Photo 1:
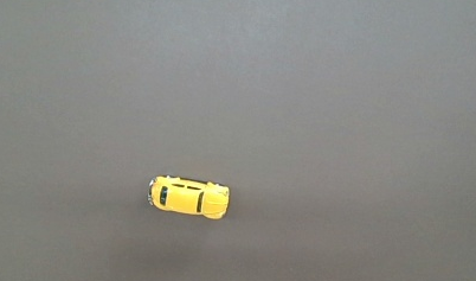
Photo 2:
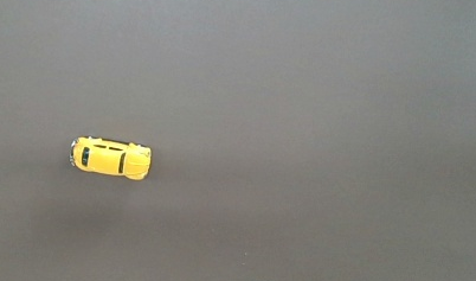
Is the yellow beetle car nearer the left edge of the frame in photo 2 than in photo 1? yes
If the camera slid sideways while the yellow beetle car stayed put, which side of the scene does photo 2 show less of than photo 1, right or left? left
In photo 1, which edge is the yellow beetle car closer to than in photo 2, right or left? right
